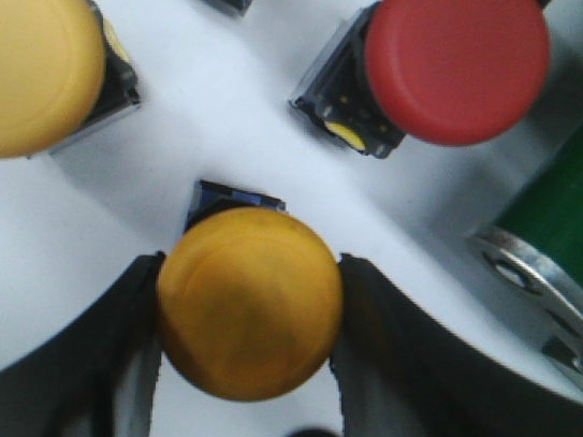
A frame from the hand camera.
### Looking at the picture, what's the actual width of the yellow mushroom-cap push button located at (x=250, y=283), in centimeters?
The estimated width of the yellow mushroom-cap push button located at (x=250, y=283) is 3.7 centimeters.

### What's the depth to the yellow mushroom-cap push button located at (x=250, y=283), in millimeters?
The range from the camera to the yellow mushroom-cap push button located at (x=250, y=283) is 103 millimeters.

